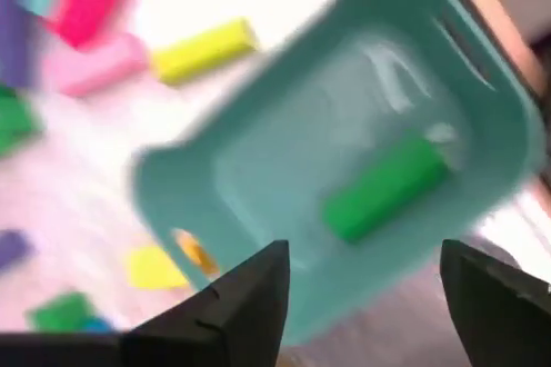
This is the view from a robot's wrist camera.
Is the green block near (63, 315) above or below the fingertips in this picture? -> The green block near (63, 315) appears below the fingertips in the picture.
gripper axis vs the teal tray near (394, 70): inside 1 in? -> no
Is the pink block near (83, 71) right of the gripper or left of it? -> Left for the pink block near (83, 71).
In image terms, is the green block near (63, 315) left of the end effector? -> yes
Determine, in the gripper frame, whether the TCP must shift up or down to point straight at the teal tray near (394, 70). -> You'd move up.
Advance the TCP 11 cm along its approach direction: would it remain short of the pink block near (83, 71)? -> yes
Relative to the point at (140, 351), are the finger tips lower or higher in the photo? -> In the photo, the finger tips appear higher than the point at (140, 351).
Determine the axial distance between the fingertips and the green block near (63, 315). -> 17.2 cm.
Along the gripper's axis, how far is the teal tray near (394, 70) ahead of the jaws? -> Around 17.7 cm to go.
